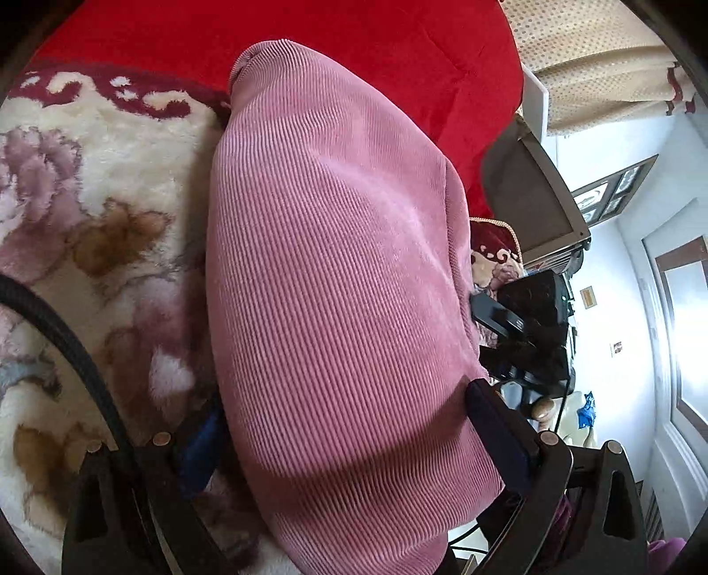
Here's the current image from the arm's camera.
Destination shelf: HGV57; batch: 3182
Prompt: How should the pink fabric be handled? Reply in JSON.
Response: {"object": "pink fabric", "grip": "gentle pinch on a fold", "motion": "lift slowly", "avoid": "snagging or stretching it"}

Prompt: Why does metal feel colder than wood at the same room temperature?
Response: Metal conducts heat away from your skin faster than wood does.

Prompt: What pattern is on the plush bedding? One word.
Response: Floral

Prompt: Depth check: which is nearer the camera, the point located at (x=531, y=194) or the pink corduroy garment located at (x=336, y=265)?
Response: pink corduroy garment

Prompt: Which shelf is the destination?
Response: Shelf HGV57

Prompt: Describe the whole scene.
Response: A piece of pink ribbed fabric lies in front of the camera, between dark gripper fingers, over soft patterned bedding. Bright red cloth is behind it, and a room with white walls and a curtain is on the right. Another black gripper-like device is also visible on the right side.

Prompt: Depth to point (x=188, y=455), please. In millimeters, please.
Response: 60

